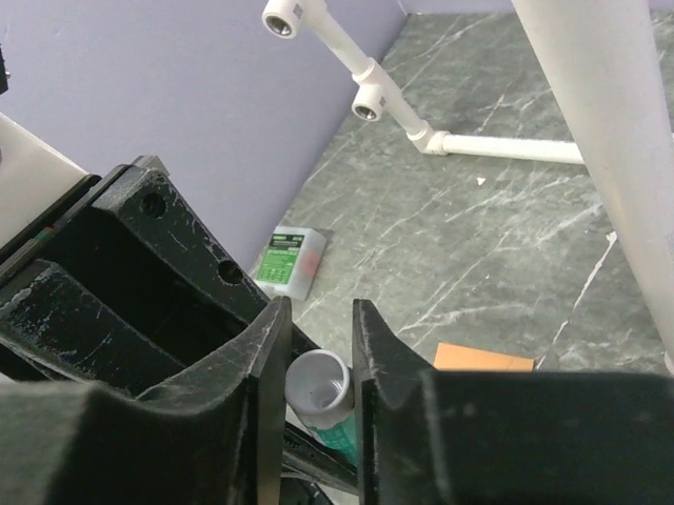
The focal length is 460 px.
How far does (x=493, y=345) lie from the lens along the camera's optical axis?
0.496 meters

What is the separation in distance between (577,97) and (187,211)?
0.392 ft

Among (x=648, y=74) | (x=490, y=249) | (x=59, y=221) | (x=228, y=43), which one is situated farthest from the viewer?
(x=228, y=43)

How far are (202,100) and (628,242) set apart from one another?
643 millimetres

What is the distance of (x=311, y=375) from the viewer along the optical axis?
5.01 inches

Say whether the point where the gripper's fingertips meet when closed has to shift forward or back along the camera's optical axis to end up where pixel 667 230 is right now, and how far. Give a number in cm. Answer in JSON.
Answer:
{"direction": "forward", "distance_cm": 1.9}

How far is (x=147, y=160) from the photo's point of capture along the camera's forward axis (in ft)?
0.511

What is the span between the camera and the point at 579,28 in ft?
0.333

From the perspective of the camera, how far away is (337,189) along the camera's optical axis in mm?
760

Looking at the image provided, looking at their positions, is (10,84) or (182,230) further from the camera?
(10,84)

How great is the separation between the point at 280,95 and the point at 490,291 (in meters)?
0.476

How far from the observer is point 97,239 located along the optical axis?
0.138m

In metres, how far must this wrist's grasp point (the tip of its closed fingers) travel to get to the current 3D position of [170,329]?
0.051

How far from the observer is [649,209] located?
157 millimetres

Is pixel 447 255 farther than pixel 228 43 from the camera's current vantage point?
No

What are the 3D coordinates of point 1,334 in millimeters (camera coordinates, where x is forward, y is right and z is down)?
(114, -83, 20)

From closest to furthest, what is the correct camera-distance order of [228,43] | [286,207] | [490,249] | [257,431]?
[257,431] < [490,249] < [228,43] < [286,207]

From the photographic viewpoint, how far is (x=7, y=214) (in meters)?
0.132

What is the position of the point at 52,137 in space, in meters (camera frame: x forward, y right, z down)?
(0.592, -0.370, -0.150)

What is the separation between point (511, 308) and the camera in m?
0.500

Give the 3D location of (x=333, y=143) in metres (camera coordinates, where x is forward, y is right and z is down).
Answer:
(0.820, -0.007, -0.196)

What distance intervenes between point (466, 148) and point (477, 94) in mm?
108

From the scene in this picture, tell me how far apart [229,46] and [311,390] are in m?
0.679

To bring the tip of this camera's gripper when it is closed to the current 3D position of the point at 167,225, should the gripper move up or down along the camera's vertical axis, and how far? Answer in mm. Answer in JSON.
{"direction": "up", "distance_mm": 26}

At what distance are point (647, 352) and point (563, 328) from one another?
0.074 meters

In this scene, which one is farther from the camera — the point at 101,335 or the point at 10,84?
the point at 10,84

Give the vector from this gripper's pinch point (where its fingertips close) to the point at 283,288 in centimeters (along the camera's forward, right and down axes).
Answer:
(53.3, -7.5, 3.6)
